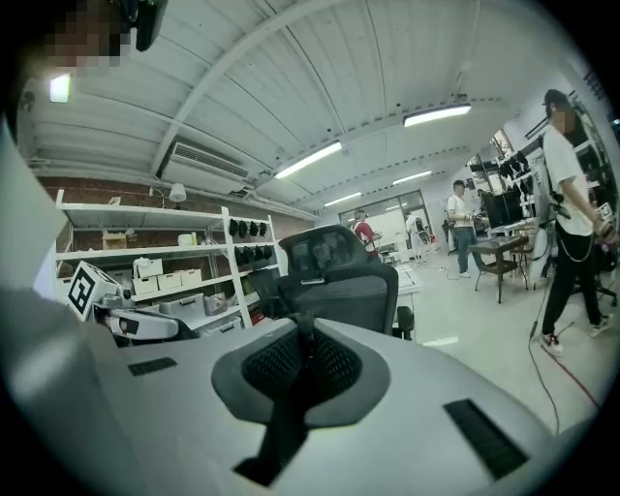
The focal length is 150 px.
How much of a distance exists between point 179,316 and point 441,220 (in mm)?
7098

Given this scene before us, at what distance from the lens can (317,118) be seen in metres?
1.720

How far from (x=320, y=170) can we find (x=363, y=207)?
2980 millimetres

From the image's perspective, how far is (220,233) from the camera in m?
2.474

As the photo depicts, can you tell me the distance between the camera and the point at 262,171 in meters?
2.196

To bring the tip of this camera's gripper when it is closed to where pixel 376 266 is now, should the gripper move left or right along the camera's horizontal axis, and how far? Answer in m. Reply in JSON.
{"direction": "right", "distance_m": 0.215}

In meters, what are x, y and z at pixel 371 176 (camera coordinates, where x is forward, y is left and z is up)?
(3.787, -1.799, 1.996)

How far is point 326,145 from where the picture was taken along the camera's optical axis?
1917 millimetres

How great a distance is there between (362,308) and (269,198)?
4210 millimetres

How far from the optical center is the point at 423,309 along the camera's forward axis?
1.742 m

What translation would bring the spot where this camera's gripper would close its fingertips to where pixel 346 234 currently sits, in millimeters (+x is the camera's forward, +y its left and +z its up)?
(366, -131, 90)

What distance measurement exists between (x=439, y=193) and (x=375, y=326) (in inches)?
245.26

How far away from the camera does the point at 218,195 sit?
2.461 metres

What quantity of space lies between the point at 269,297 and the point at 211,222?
1424 mm

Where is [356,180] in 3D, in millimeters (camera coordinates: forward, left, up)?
(3978, -1415, 1929)

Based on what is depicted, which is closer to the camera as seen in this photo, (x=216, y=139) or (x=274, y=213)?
(x=216, y=139)

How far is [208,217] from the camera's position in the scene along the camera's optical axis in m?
1.751

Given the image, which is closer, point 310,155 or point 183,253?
point 183,253

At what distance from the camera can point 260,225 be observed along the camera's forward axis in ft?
8.247

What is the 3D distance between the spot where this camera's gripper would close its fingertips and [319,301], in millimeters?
499

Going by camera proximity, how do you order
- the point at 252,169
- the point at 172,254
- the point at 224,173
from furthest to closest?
1. the point at 252,169
2. the point at 224,173
3. the point at 172,254

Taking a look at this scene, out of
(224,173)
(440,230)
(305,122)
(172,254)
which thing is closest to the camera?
(172,254)

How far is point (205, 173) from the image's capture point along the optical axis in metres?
1.843

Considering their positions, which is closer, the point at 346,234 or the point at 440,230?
the point at 346,234

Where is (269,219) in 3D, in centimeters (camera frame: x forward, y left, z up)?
(282.2, 77.4, 53.2)

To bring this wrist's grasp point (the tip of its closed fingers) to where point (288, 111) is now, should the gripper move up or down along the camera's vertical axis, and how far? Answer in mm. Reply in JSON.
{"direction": "up", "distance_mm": 1821}

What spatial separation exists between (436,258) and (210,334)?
235.05 inches
